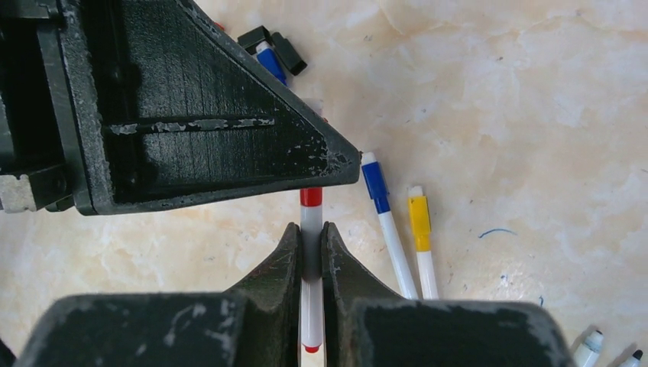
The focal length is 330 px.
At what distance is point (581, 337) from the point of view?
0.187 m

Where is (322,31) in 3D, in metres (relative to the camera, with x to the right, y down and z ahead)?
(-0.001, -0.114, 0.244)

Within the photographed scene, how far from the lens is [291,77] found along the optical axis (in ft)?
0.824

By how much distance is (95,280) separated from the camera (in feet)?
1.033

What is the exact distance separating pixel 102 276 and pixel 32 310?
0.112 metres

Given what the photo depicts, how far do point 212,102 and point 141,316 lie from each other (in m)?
0.081

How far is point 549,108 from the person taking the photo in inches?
7.68

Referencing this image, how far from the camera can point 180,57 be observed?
97 millimetres

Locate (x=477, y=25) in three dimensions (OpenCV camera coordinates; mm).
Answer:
(98, -102, 209)

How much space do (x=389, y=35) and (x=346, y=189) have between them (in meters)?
0.111

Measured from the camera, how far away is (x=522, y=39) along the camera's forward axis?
20.1cm

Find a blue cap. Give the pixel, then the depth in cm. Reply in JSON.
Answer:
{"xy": [373, 183], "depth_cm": 21.5}

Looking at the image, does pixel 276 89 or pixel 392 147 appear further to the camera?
pixel 392 147

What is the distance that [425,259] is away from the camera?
0.680ft

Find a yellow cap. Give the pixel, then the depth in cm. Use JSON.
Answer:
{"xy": [418, 212], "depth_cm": 20.6}

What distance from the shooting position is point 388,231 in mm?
217

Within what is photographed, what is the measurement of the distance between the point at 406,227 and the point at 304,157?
129 mm

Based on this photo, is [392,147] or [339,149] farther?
[392,147]

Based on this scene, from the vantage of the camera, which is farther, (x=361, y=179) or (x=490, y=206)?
(x=361, y=179)
